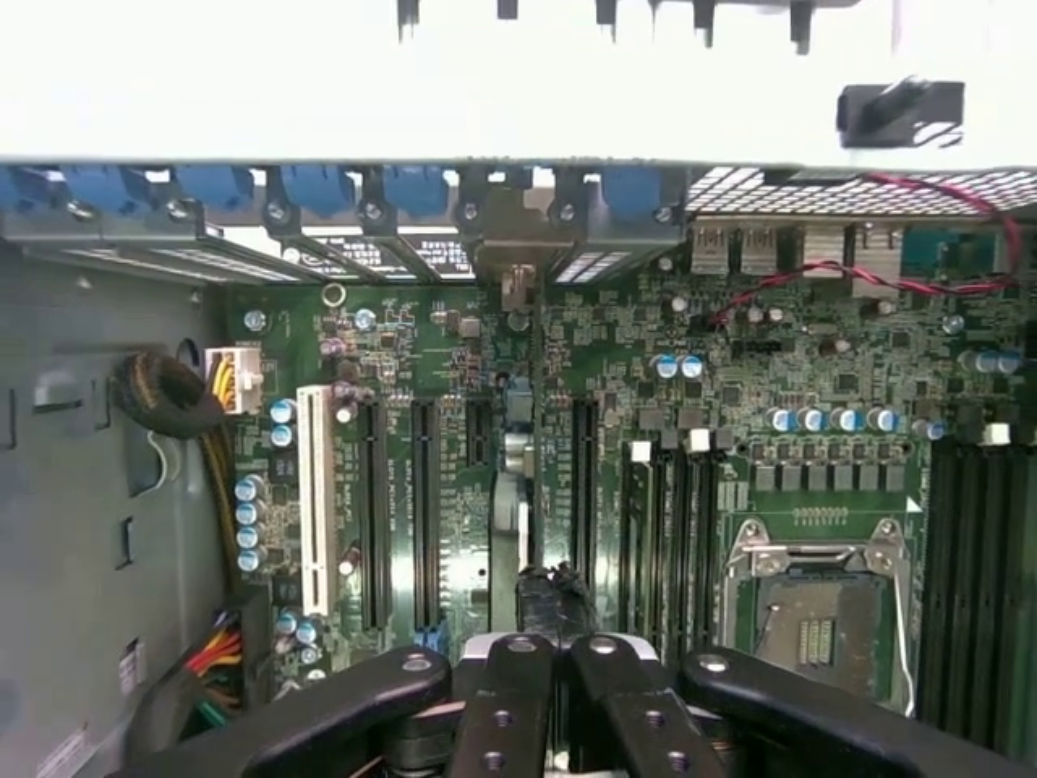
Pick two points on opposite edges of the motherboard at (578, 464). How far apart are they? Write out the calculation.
Physical size ≈ 27.3 cm
Edge pixels: (237, 451), (928, 478)
Size in the image = √((928 - 237)² + (478 - 451)²) = 692 px
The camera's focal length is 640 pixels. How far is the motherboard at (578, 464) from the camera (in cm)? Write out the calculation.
Depth = focal length · physical size / size in the image = 640 · 27.3 / 692 = 25.2 cm
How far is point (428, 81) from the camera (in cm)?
9.2
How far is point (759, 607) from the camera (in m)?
0.254
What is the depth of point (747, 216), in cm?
20.7
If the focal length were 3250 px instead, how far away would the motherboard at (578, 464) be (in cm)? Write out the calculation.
Depth = focal length · physical size / size in the image = 3250 · 27.3 / 692 = 128.2 cm
